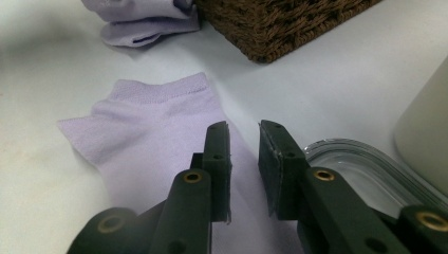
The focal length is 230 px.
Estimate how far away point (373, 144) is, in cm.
12.5
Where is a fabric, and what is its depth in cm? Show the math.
Pixel: (117, 11)
Endpoints: (92, 11), (190, 11)
Size in the image = 190 - 92 = 98 px
Physical size: about 8.2 cm
Depth = focal length * physical size / size in the image = 230 * 8.2 / 98 = 19.2 cm
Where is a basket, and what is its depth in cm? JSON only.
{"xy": [267, 26], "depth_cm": 14.5}
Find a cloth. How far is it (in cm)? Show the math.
Pixel: (132, 34)
Endpoints: (102, 39), (197, 20)
Size in the image = sqrt((197 - 102)^2 + (39 - 20)^2) = 97 px
Physical size: about 8.7 cm
Depth = focal length * physical size / size in the image = 230 * 8.7 / 97 = 20.6 cm
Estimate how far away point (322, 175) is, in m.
0.071
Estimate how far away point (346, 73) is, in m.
0.156
